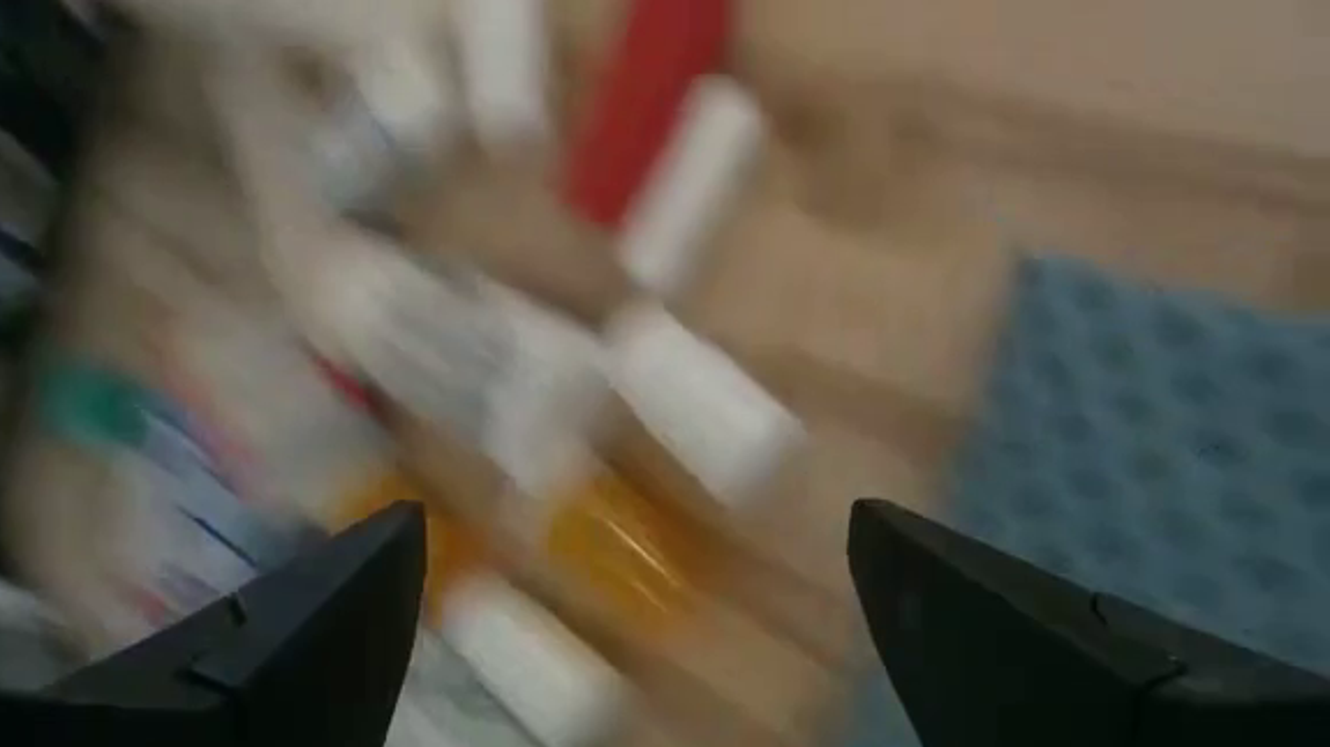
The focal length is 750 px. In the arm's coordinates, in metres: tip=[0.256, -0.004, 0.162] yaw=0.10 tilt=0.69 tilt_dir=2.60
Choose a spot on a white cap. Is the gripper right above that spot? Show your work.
White cap: pixel (695, 181)
Spot straight below the gripper: (900, 486)
Gap right in the picture ≈ -0.068 m
Gap up in the picture ≈ 0.112 m
Picture right, in the arm's axes = (cos(yaw), sin(yaw)) = (cos(0.10), sin(0.10)) = (0.995, 0.100)
Picture up, in the arm's axes = (-sin(yaw), cos(yaw)) = (-0.100, 0.995)
Move = gap right * picture right + gap up * picture up = -0.068 * (0.995, 0.100) + 0.112 * (-0.100, 0.995) = (-0.079, 0.105) m
New position = tip + move = (0.256, -0.004) + (-0.079, 0.105) = (0.177, 0.101) m
Length of the move = sqrt((-0.079)^2 + 0.105^2) = 0.131 m
Lined up (within 0.02 m)? 0.131 >= 0.02, so no
